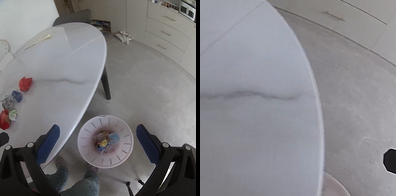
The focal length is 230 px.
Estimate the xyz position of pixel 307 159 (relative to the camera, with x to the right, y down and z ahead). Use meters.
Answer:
(0.013, 0.071, 0.263)

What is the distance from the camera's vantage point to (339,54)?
5.911ft

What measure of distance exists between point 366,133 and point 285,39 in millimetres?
1108

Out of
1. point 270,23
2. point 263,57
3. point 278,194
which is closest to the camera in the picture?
point 278,194

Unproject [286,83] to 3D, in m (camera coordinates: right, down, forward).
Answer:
(-0.016, -0.021, 0.331)

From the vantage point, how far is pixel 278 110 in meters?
0.295

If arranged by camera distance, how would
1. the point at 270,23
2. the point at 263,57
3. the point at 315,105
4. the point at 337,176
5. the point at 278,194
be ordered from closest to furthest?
1. the point at 278,194
2. the point at 315,105
3. the point at 263,57
4. the point at 270,23
5. the point at 337,176

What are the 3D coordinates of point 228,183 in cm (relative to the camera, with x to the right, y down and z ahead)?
(-6.9, 8.6, 21.5)

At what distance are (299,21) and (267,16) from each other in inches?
63.58

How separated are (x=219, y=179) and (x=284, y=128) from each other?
0.100m

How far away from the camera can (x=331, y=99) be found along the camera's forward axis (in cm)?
144.9

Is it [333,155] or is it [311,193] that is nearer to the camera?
[311,193]

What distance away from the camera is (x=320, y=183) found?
0.817ft

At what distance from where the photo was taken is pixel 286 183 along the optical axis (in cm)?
23.5

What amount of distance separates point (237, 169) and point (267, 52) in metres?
0.202

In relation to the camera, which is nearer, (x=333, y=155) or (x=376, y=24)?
(x=333, y=155)

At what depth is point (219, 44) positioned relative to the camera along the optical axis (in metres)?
0.349

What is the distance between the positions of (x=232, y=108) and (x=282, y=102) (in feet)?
0.218

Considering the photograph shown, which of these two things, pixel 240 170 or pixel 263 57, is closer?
pixel 240 170

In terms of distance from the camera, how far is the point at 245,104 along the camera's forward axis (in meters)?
0.285

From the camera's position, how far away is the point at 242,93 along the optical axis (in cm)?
29.6

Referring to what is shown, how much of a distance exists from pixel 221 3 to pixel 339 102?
1114 millimetres

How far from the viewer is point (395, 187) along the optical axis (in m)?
1.192
